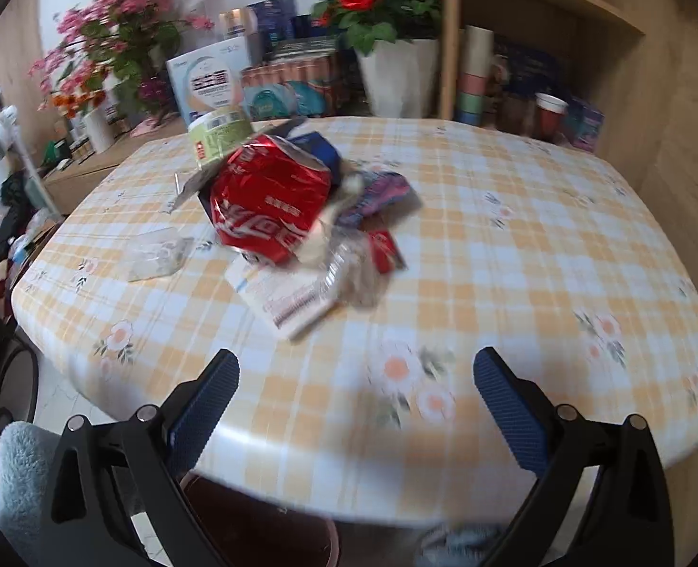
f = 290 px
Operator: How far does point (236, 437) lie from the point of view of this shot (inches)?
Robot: 6.8 inches
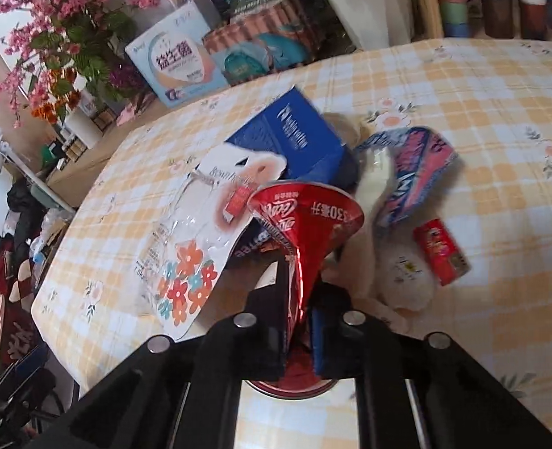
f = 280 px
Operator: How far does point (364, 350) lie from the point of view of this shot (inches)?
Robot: 2.5 inches
